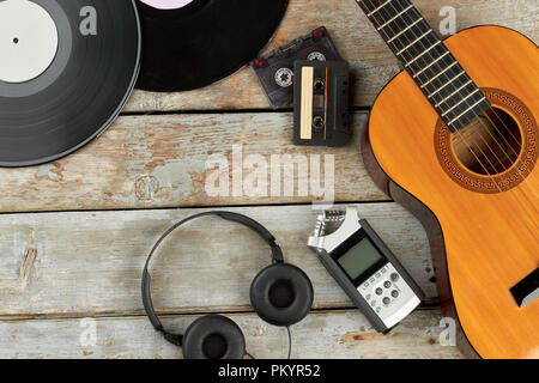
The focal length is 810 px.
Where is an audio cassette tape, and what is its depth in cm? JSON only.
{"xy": [284, 65], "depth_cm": 97.5}
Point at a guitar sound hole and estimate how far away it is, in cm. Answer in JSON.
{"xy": [489, 144], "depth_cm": 92.7}
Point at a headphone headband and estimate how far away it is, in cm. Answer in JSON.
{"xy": [224, 216], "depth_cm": 95.2}
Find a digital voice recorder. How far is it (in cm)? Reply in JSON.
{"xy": [365, 268], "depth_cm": 93.7}
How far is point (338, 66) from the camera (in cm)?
96.0
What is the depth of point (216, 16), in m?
0.950
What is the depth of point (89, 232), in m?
0.978
